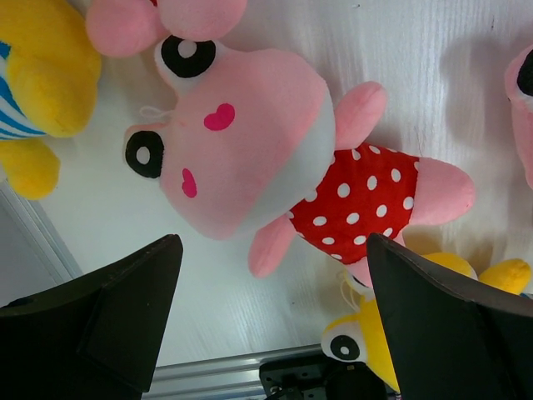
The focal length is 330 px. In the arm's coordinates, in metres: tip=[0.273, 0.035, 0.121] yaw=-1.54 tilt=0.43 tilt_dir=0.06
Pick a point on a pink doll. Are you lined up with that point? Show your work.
Pink doll: pixel (256, 153)
Where the gripper would land: (274, 210)
Offset right in the image ≈ -0.008 m
Offset up in the image ≈ 0.032 m
Image right, in the arm's axes = (cos(yaw), sin(yaw)) = (cos(-1.54), sin(-1.54)) = (0.031, -1.000)
Image up, in the arm's axes = (-sin(yaw), cos(yaw)) = (1.000, 0.031)
Move = offset right × image right + offset up × image up = -0.008 × (0.031, -1.000) + 0.032 × (1.000, 0.031) = (0.032, 0.009) m
New position = tip + move = (0.273, 0.035) + (0.032, 0.009) = (0.305, 0.044) m
Distance to move = √(0.032² + 0.009²) = 0.033 m
Lined up (within 0.02 m)? 0.033 ≥ 0.02, so no
